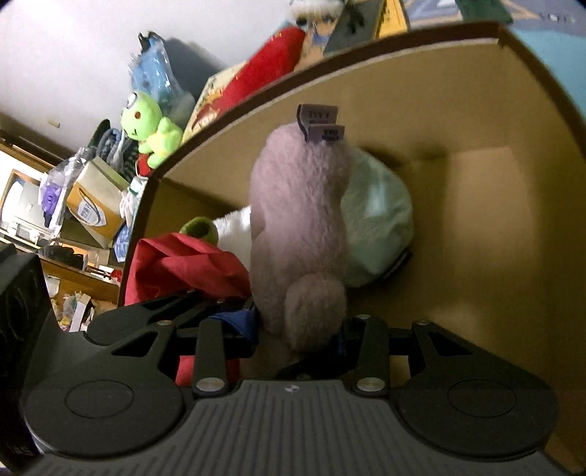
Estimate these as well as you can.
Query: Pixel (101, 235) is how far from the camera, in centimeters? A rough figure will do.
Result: Around 64 centimeters.
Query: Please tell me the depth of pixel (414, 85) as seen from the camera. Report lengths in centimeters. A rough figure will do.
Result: Around 13 centimeters.
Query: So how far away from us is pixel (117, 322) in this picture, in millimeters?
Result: Around 123 millimeters.
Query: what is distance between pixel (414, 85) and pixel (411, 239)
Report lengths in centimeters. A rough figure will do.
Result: Around 10 centimeters.
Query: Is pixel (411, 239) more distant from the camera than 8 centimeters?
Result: Yes.
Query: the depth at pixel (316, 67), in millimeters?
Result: Around 147 millimeters.
